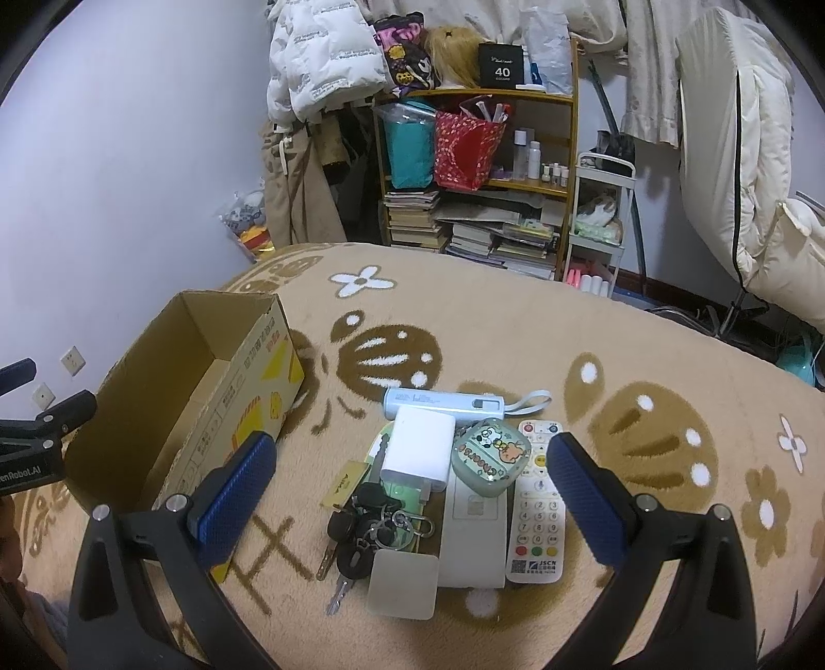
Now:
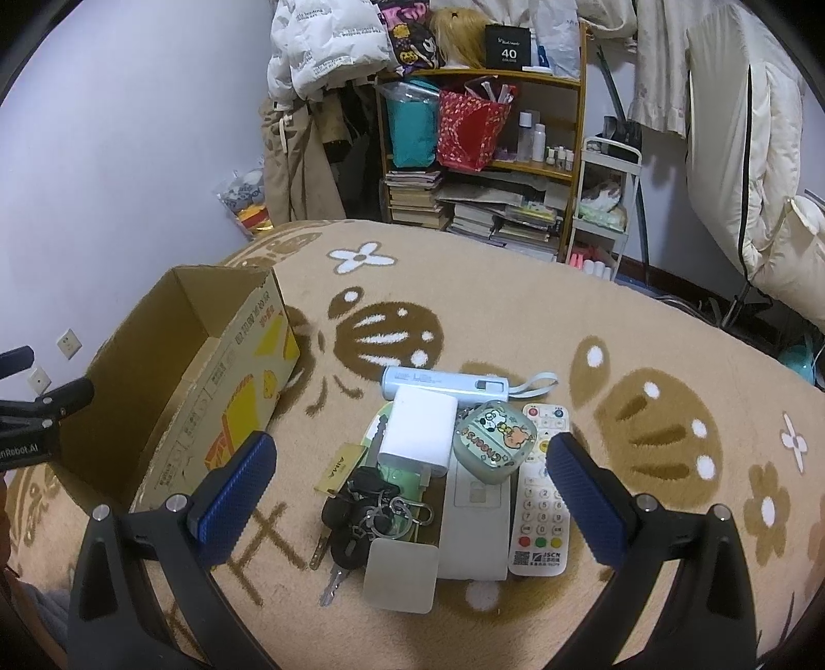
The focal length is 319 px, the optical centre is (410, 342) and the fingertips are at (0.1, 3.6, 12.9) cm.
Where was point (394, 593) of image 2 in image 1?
[397, 601]
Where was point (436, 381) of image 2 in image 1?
[435, 401]
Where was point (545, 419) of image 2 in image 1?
[540, 435]
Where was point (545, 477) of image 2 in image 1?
[540, 489]
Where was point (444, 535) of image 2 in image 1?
[444, 546]
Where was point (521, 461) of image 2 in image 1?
[516, 475]
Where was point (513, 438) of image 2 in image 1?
[508, 453]
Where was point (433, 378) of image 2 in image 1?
[432, 398]
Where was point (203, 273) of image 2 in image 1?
[210, 299]
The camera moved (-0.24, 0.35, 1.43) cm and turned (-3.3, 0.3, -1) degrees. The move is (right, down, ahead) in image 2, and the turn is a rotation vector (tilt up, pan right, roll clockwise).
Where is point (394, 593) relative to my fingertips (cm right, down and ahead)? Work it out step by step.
Match in image 1: (397, 601)
Lens distortion: too large to triangulate
Depth by eye: about 15.3 cm
Right of the camera: about -1.0 cm
Down from the camera: about 15.6 cm
From the fingertips = (right, down, depth) - fingertips = (-1.0, 15.6, 15.3) - (0.1, 3.6, 12.9) = (-1.1, 12.0, 2.4) cm
Would closing now pinch that exact spot? no
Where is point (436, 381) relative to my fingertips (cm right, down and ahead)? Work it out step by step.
Match in image 1: (435, 401)
Lens distortion: small
Without the rotation = (435, 401) rotated by (3.3, -0.3, 1) degrees = (432, 383)
Parallax in x = 432 - 436 = -4 px, too small to triangulate
Depth by eye: about 26.7 cm
Right of the camera = (x - centre x) * depth / focal length = (436 - 410) * 26.7 / 319 = 2.2 cm
Down from the camera = (y - centre y) * depth / focal length = (381 - 342) * 26.7 / 319 = 3.3 cm
From the fingertips = (right, down, depth) - fingertips = (2.2, 3.3, 26.7) - (0.1, 3.6, 12.9) = (2.1, -0.3, 13.8) cm
Would closing now pinch that exact spot? no
